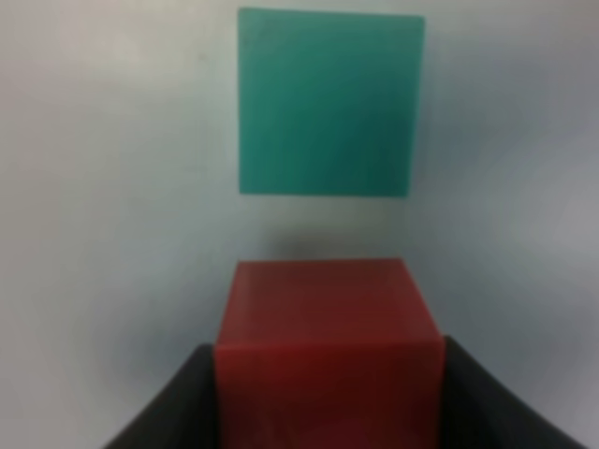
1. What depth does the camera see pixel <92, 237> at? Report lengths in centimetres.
approx. 16.7 centimetres
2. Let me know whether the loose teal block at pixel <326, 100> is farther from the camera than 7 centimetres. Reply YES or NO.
YES
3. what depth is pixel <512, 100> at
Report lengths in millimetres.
approx. 169 millimetres
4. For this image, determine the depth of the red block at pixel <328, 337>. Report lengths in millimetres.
approx. 107 millimetres
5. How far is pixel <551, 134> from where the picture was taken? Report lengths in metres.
approx. 0.174 metres
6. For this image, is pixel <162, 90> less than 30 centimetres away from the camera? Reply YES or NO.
YES
